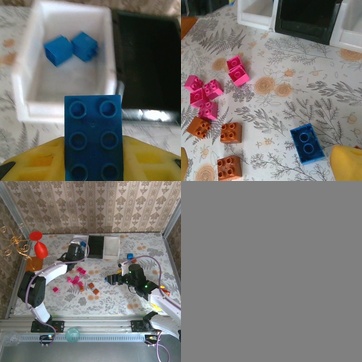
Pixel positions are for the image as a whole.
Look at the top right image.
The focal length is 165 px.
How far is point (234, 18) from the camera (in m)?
0.49
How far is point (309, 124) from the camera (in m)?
0.23
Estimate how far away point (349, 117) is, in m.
0.24
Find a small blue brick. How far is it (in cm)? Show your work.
Position in the image: (307, 143)
Endpoints: (296, 148), (317, 140)
Apparent size = √((317 − 296)² + (148 − 140)²) = 22 px
Physical size ≈ 3.1 cm
Depth = focal length × physical size / apparent size = 165 × 3.1 / 22 = 23.2 cm
